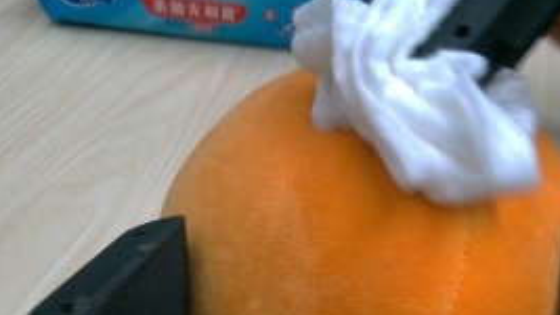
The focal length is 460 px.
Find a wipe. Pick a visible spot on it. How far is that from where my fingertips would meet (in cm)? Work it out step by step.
Where the fingertips would meet: pixel (376, 238), depth ≈ 11.4 cm
Wipe: pixel (447, 129), depth ≈ 7.1 cm
Ahead = object depth − fingertip depth = 7.1 − 11.4 = -4.3 cm
Right of the fingertips ≈ 0.8 cm
Down from the fingertips ≈ -2.0 cm
Total distance = √(ahead² + right² + down²) = √((-4.3)² + 0.8² + (-2.0)²) = 4.8 cm
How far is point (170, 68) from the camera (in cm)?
26.5
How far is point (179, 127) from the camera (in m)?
0.235
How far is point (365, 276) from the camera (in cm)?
8.4
